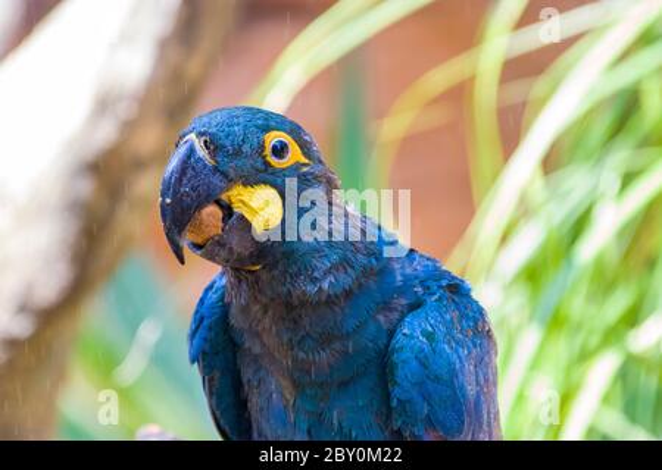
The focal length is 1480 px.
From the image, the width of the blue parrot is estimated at 5 in.
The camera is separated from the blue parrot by 30 in.
